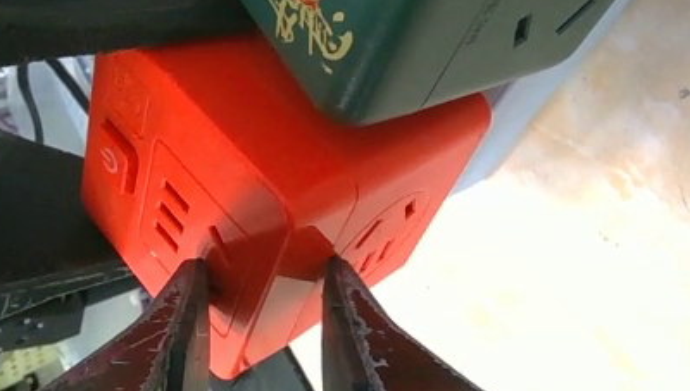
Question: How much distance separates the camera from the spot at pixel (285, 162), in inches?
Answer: 5.1 inches

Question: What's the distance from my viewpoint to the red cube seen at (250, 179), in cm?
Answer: 12.8 centimeters

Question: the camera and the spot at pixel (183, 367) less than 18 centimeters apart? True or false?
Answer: true

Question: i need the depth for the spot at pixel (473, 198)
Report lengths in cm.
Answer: 22.7 centimeters

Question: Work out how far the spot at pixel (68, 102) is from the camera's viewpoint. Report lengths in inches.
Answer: 20.8 inches

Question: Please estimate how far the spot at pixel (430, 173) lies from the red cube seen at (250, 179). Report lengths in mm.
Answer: 44 millimeters

